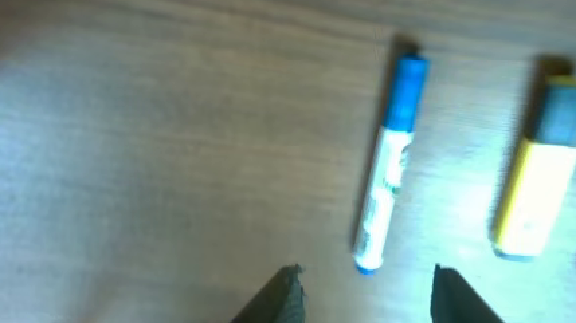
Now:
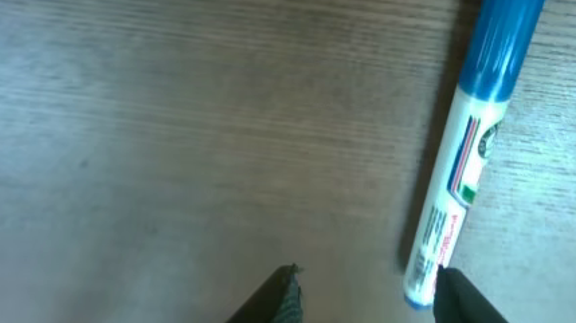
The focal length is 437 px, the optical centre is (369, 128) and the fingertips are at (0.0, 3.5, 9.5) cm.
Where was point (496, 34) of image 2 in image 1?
[400, 99]
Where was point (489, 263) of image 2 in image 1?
[411, 244]
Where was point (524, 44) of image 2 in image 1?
[415, 105]
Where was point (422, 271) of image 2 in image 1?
[367, 244]
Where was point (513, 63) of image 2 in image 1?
[411, 114]
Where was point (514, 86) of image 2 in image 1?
[413, 126]
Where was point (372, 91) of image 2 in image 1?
[335, 129]
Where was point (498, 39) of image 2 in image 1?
[402, 102]
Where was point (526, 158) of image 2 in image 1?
[428, 170]
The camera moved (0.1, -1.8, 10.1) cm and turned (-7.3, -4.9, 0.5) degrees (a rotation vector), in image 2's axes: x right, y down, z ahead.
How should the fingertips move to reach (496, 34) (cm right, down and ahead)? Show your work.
Match in image 1: (400, 99)
Lens distortion: small
Corrected for the turn = (400, 99) rotated by (7.3, 4.9, -0.5) degrees = (438, 41)
Parallax in x = 438 - 496 = -58 px
Pixels from centre = 438 - 369 = 69 px
Depth = (focal length · move right - pixels from centre · move ahead) / parallax = (437 · 0.1 - 69 · 10.1) / (-58) = (43.7 - 696.9) / (-58) = -653.2 / (-58) = 11.3 cm
Right of the camera = (x - centre x) · depth / focal length = (496 - 369) · 11.3 / 437 = 3.3 cm
Down from the camera = (y - centre y) · depth / focal length = (34 - 128) · 11.3 / 437 = -2.4 cm
From the fingertips = (right, down, depth) - fingertips = (3.3, -2.4, 11.3) - (0.0, 3.5, 9.5) = (3.3, -5.9, 1.8) cm
Between the fingers? no
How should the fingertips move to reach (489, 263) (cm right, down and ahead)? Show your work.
Match in image 1: (411, 244)
Lens distortion: small
Corrected for the turn = (411, 244) rotated by (7.3, 4.9, -0.5) degrees = (448, 187)
Parallax in y = 187 - 263 = -76 px
Pixels from centre = 187 - 128 = 59 px
Depth = (focal length · move down - pixels from centre · move ahead) / parallax = (437 · (-1.8) - 59 · 10.1) / (-76) = (-786.6 - 595.9) / (-76) = -1382.5 / (-76) = 18.2 cm
Right of the camera = (x - centre x) · depth / focal length = (489 - 369) · 18.2 / 437 = 5.0 cm
Down from the camera = (y - centre y) · depth / focal length = (263 - 128) · 18.2 / 437 = 5.6 cm
From the fingertips = (right, down, depth) - fingertips = (5.0, 5.6, 18.2) - (0.0, 3.5, 9.5) = (5.0, 2.1, 8.7) cm
Between the fingers? no
